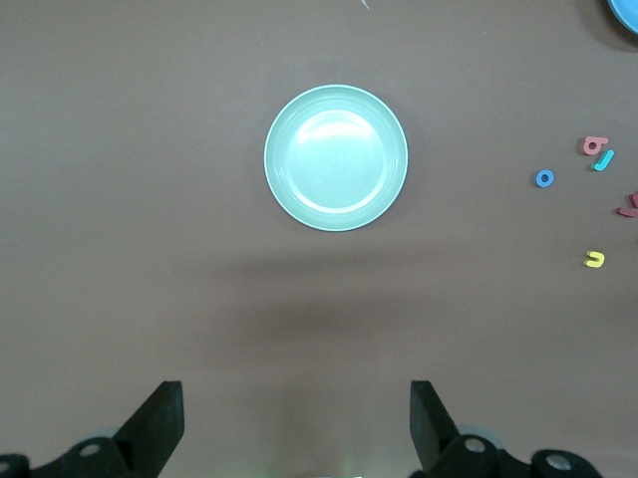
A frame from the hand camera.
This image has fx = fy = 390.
What move in the gripper's own frame would carry the fingertips to the round pale mint-green plate at (335, 154)? No need to be exact.

Right by 3 cm / up by 15 cm / forward by 40 cm

